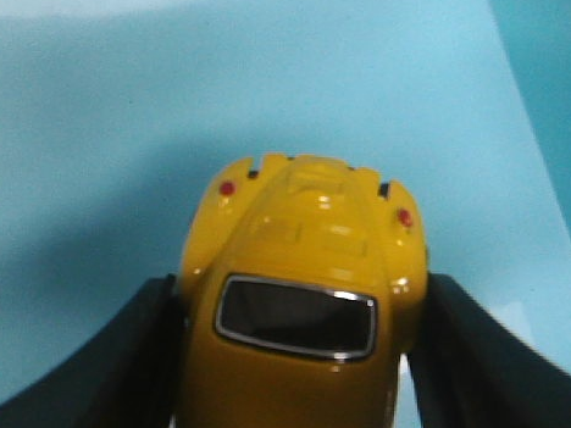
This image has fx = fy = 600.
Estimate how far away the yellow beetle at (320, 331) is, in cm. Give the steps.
Real span ≈ 4.1 cm
Opposite edges: (187, 323), (414, 338)
Span in the image = √((414 − 187)² + (338 − 323)²) = 227 px
Depth = focal length × real span ÷ span in the image = 600 × 4.1 ÷ 227 = 10.8 cm
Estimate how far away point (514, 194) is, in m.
0.21
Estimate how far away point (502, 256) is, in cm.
20.8
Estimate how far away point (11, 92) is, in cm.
19.5
